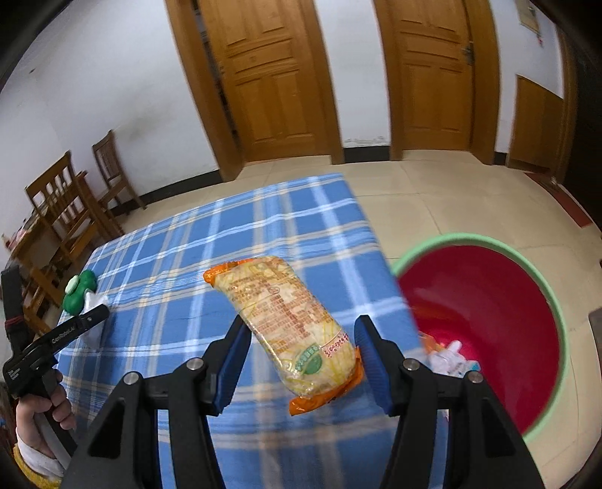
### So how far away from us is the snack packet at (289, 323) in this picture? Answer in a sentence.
In this image, the depth of the snack packet at (289, 323) is roughly 10.2 cm.

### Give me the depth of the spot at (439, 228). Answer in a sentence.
Along the camera's viewing axis, the spot at (439, 228) is 98.4 cm out.

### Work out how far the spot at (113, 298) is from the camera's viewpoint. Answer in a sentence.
Measured from the camera, the spot at (113, 298) is 25.1 cm away.

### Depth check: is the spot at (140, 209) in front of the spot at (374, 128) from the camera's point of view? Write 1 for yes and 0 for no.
0

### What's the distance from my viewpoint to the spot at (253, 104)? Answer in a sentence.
The camera depth at the spot at (253, 104) is 155.2 cm.

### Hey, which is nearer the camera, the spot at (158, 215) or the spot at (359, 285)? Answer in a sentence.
Comparing the spot at (158, 215) and the spot at (359, 285), the smaller distance from the camera belongs to the spot at (359, 285).

